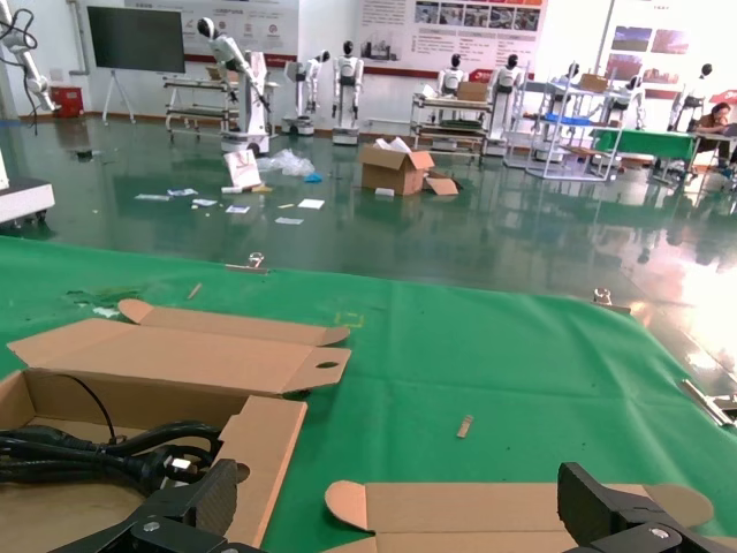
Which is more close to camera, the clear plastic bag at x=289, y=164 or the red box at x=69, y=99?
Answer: clear plastic bag
